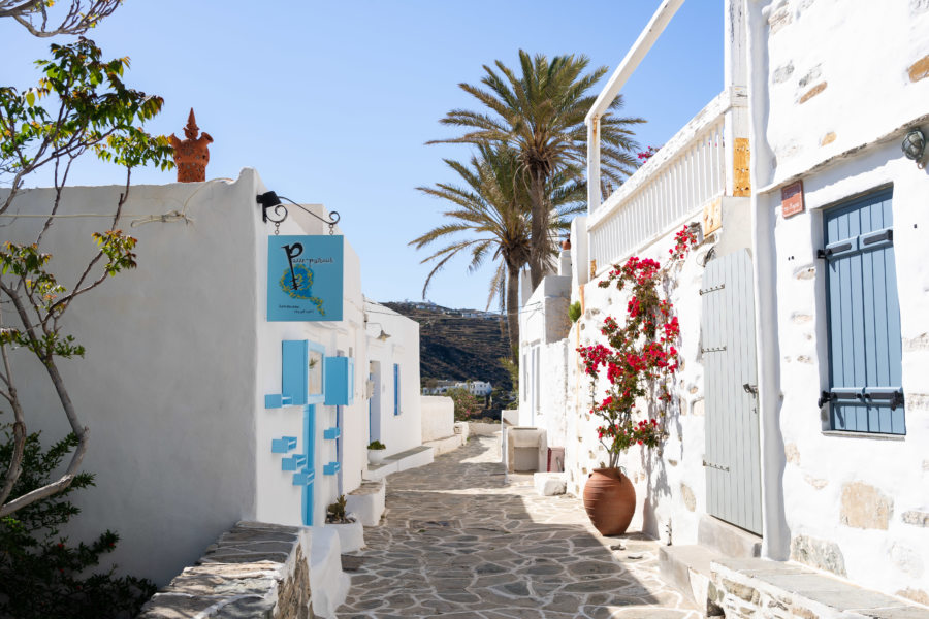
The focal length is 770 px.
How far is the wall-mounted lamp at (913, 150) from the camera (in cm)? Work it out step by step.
Edge pixels: (914, 127), (920, 168)
Physical size ≈ 19.9 cm
Size in the image = √((920 − 914)² + (168 − 127)²) = 41 px
Distance from the camera = focal length × physical size / size in the image = 770 × 19.9 / 41 = 373.7 cm
